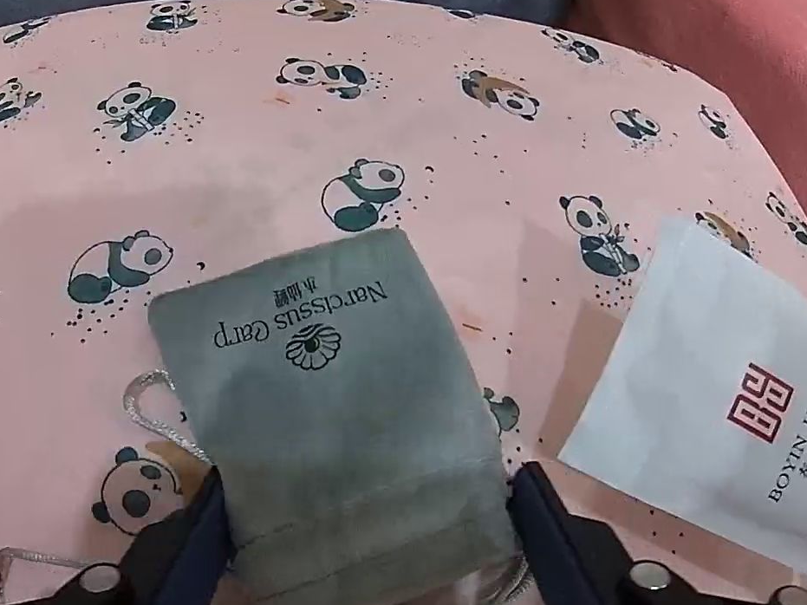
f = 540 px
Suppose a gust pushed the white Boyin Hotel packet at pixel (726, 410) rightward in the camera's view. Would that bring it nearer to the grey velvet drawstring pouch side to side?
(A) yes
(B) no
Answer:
(B) no
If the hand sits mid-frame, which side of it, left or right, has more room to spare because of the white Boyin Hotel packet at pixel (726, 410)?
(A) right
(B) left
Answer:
(B) left
